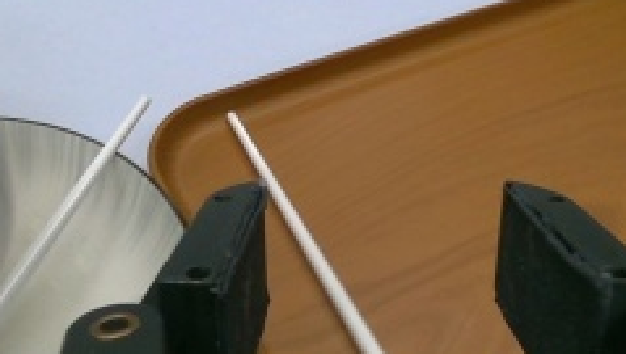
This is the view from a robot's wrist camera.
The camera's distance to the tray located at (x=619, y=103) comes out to 10.6 inches.
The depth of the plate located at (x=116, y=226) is 7.7 inches.
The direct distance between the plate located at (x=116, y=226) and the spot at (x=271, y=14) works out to 6.2 inches.
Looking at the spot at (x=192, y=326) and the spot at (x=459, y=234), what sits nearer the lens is the spot at (x=192, y=326).
